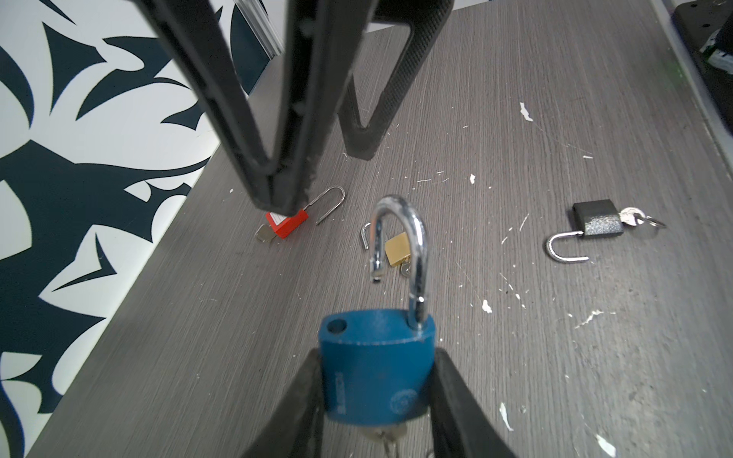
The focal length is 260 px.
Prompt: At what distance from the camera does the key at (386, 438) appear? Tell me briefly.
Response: From where the picture was taken, the key at (386, 438) is about 8.8 centimetres away.

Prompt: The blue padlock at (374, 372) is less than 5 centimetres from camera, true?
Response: no

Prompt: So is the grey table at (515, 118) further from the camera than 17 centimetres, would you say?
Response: yes

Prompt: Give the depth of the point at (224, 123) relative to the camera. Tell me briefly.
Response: The point at (224, 123) lies at roughly 7.0 centimetres from the camera.

